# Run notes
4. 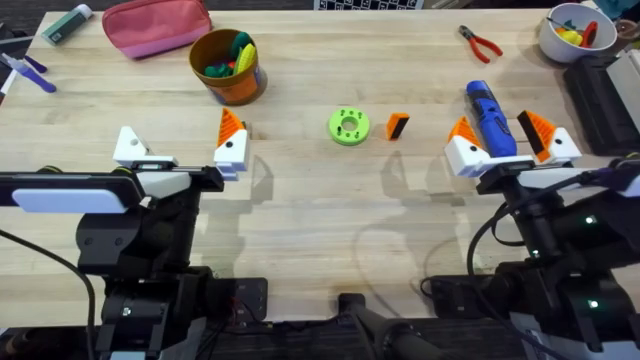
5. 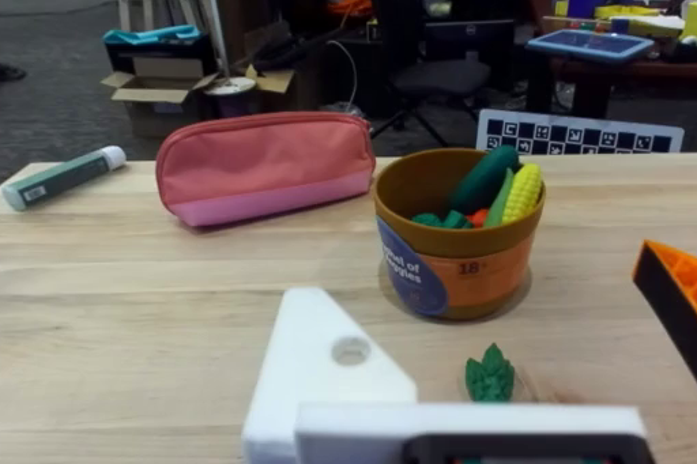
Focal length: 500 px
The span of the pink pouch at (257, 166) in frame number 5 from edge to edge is 111 mm.
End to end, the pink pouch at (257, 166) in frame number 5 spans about 237 mm.
